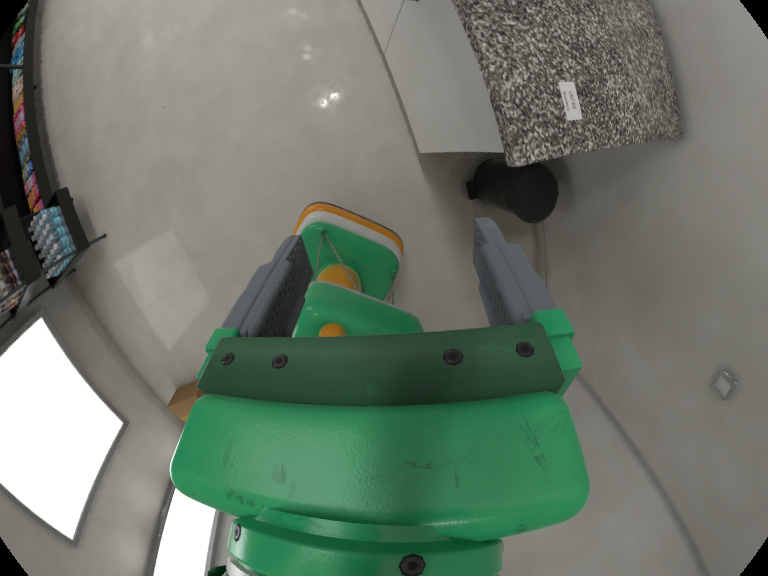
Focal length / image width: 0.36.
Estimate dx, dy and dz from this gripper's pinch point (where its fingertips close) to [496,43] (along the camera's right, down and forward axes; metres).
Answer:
(0.164, -0.338, 0.117)

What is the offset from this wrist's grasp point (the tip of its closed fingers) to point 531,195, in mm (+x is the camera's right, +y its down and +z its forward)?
(555, -326, 748)

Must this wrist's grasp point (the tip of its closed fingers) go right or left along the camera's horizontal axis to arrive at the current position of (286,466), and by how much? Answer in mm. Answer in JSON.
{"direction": "left", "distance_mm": 21}

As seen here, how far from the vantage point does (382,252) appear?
3.418 feet

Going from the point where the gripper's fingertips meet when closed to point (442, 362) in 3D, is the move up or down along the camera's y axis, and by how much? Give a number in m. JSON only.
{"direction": "down", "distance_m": 0.040}

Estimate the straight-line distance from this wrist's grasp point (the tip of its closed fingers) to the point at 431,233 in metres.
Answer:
1.234

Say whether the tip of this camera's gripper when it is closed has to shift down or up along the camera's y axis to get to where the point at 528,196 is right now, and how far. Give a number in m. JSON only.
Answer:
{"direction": "up", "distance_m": 0.322}

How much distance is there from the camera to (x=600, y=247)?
2.921 ft

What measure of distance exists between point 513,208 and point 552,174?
23.0cm

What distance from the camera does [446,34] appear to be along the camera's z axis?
1.215ft

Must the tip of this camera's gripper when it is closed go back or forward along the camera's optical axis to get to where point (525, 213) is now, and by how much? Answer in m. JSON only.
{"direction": "forward", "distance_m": 0.792}

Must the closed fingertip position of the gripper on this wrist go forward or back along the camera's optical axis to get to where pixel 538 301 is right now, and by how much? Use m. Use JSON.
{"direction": "back", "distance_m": 0.069}

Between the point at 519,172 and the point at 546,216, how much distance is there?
223 millimetres

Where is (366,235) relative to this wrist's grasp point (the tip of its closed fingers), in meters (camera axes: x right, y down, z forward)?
(-0.072, -0.185, 0.927)

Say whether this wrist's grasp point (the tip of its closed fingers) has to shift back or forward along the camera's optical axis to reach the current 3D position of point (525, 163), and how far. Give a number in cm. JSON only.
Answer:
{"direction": "forward", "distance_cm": 20.8}

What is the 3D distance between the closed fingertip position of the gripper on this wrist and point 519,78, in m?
0.385

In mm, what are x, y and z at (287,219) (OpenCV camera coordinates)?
(-457, -325, 1226)

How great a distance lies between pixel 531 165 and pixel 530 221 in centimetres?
22.4

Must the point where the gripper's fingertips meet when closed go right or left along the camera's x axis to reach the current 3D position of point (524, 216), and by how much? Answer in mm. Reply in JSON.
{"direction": "right", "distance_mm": 544}

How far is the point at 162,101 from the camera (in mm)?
836
